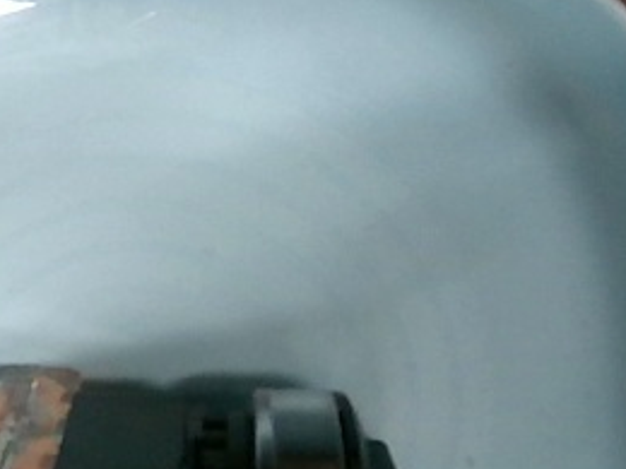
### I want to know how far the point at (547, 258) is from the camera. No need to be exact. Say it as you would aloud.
Fourteen centimetres.

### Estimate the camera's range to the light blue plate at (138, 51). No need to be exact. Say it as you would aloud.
Thirteen centimetres.

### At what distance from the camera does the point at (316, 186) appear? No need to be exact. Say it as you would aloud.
Fourteen centimetres.

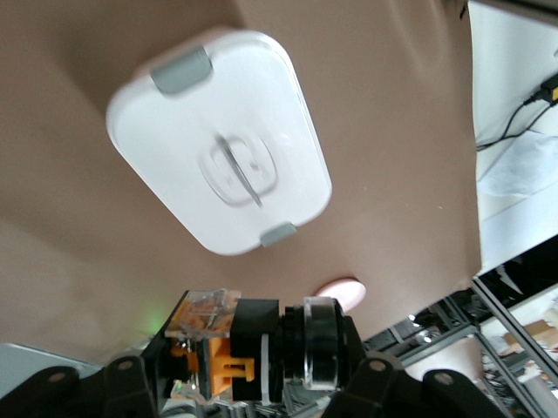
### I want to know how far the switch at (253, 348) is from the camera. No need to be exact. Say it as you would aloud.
Twelve centimetres.

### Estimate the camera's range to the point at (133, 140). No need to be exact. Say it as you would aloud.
Forty centimetres.

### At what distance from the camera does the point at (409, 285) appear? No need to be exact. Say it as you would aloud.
One hundred nineteen centimetres.

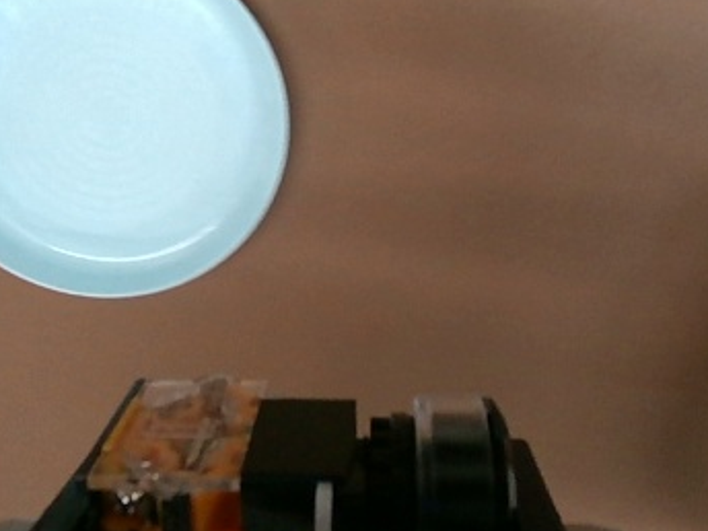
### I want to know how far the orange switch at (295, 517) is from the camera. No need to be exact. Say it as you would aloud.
Twelve centimetres.

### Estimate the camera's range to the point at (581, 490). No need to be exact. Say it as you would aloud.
Fifty-two centimetres.

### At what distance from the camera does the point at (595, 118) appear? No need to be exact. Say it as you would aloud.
Forty-three centimetres.

